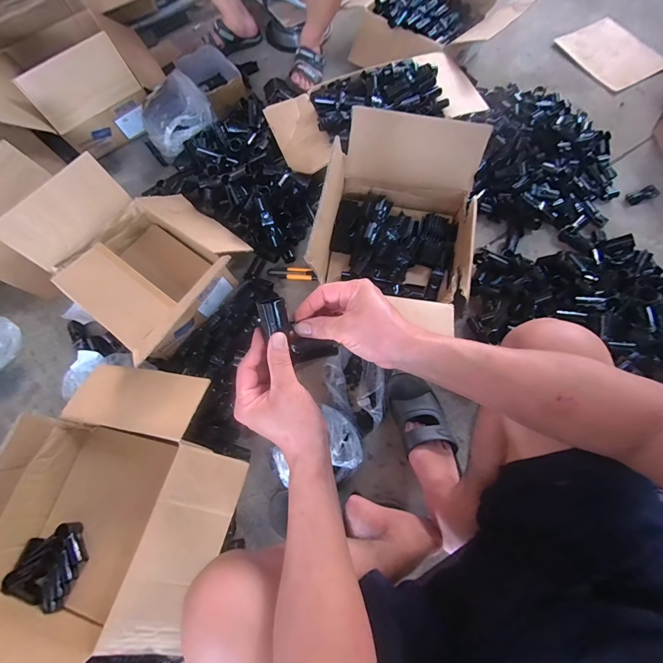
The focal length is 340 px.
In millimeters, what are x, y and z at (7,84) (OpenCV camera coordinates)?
(-911, -695, 944)

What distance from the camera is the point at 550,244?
0.924m

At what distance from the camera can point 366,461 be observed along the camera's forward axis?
75.6 cm

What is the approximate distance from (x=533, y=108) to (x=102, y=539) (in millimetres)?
1497

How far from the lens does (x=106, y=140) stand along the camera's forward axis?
1074mm

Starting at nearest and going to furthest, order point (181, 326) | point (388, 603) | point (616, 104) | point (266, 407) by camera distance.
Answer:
point (266, 407) → point (388, 603) → point (181, 326) → point (616, 104)

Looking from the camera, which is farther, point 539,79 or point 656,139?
point 539,79

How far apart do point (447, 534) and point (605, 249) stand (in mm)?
787

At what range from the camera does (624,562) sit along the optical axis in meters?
0.381

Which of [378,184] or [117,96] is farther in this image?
[117,96]

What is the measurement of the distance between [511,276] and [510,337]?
503mm

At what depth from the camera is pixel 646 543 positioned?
0.385 m

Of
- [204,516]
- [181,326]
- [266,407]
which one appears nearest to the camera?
[266,407]

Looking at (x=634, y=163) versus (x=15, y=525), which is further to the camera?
(x=634, y=163)

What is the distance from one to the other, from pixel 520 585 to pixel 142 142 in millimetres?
1463

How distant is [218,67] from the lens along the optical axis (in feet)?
3.921

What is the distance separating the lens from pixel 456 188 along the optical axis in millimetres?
804

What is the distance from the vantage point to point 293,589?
0.316m

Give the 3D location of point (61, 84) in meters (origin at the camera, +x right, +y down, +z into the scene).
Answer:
(-0.750, -0.685, 0.932)

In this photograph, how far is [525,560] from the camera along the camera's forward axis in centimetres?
41.2

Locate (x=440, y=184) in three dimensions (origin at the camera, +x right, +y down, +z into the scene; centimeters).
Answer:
(26.1, -35.2, 80.5)

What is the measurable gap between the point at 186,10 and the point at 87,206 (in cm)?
118.6

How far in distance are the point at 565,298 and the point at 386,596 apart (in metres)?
0.675
